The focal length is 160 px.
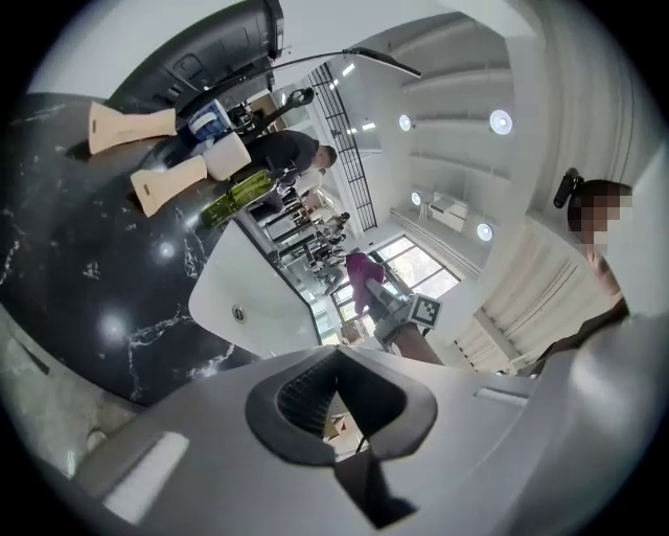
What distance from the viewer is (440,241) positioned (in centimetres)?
463.1

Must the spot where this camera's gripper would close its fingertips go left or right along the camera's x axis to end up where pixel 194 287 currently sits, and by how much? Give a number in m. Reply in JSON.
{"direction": "left", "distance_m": 0.168}

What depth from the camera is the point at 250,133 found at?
0.846 metres

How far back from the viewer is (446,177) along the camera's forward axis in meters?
4.021

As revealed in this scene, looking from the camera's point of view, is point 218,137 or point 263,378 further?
point 218,137

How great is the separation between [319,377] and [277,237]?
2.927m

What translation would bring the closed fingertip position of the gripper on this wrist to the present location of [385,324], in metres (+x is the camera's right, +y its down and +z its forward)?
(0.109, 0.077, 0.233)

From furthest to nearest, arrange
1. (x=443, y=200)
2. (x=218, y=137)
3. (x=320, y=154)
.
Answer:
(x=443, y=200), (x=320, y=154), (x=218, y=137)

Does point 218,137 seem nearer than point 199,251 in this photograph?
No

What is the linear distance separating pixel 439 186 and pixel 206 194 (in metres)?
6.346

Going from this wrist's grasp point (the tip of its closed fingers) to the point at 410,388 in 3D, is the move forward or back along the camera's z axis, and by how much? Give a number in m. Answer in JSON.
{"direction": "back", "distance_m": 0.056}

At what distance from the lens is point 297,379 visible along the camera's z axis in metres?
0.066

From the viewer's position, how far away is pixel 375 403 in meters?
0.066

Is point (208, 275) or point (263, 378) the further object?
point (208, 275)

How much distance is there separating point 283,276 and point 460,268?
216.01 inches

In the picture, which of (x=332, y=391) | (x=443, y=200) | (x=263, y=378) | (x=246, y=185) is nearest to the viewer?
(x=263, y=378)

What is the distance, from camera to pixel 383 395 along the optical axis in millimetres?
63

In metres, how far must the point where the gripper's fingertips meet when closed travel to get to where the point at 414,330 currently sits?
0.272

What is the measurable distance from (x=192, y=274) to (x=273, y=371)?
0.163 metres

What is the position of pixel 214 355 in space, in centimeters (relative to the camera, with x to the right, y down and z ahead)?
(-12.3, 9.1, 12.7)

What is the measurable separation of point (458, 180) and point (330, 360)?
5.875m

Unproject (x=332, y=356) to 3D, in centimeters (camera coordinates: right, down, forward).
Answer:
(-0.1, 5.7, 9.3)

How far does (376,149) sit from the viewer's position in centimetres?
481.0

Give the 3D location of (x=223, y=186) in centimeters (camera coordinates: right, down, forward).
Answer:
(-28.2, -20.5, 32.7)

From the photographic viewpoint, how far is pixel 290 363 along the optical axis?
7.8cm

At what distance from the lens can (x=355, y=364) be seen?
8.1cm

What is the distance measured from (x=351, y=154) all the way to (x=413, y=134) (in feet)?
7.309
